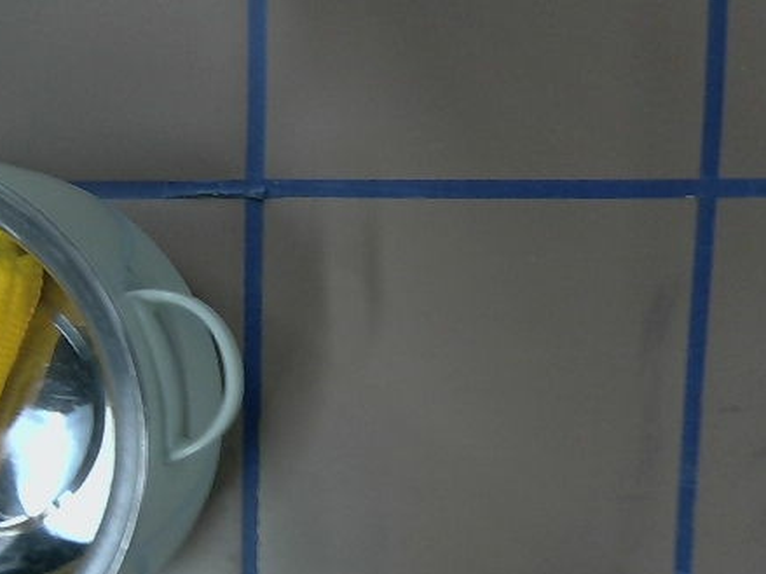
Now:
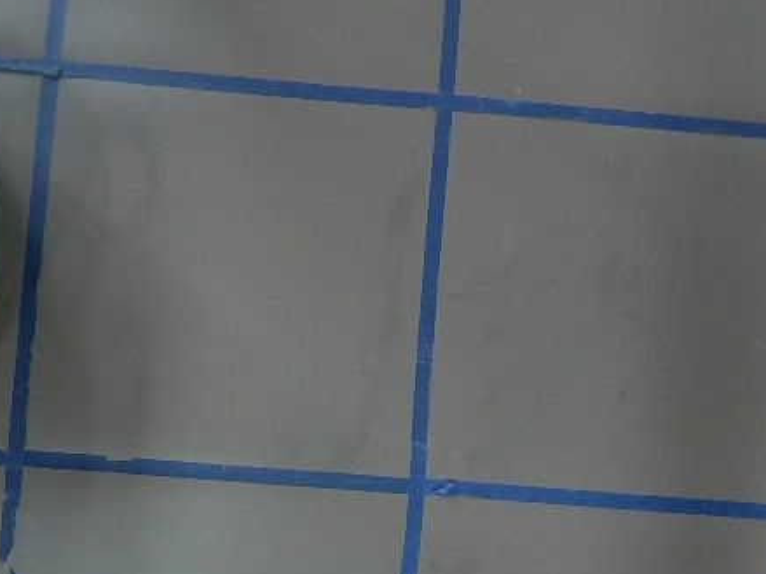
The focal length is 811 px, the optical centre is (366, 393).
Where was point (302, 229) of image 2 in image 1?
[544, 347]
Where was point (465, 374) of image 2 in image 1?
[733, 497]
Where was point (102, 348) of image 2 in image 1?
[332, 490]
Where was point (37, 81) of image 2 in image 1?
[240, 205]
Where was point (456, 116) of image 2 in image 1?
[720, 202]
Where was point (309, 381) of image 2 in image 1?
[559, 513]
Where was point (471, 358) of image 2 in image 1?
[741, 479]
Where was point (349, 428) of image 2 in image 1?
[605, 561]
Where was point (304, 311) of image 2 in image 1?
[550, 438]
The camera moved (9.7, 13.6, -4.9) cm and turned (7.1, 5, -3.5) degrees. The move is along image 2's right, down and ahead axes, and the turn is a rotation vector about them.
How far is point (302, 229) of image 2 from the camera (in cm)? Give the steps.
Match in image 1: (544, 347)
Lens distortion: small
Corrected for the turn = (544, 347) rotated by (-7.1, -5, 3.5) degrees = (471, 456)
Shift in y = 456 - 229 = 227 px
Pixels from centre = 456 - 393 = 63 px
Depth = (focal length · move down - pixels from centre · move ahead) / shift = (811 · 13.6 - 63 · (-4.9)) / 227 = (11029.6 - (-308.7)) / 227 = 11338.3 / 227 = 49.9 cm
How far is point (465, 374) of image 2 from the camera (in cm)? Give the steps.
Match in image 1: (733, 497)
Lens distortion: small
Corrected for the turn = (733, 497) rotated by (-7.1, -5, 3.5) degrees = (649, 616)
Shift in y = 616 - 374 = 242 px
Pixels from centre = 616 - 393 = 223 px
Depth = (focal length · move down - pixels from centre · move ahead) / shift = (811 · 13.6 - 223 · (-4.9)) / 242 = (11029.6 - (-1092.7)) / 242 = 12122.3 / 242 = 50.1 cm
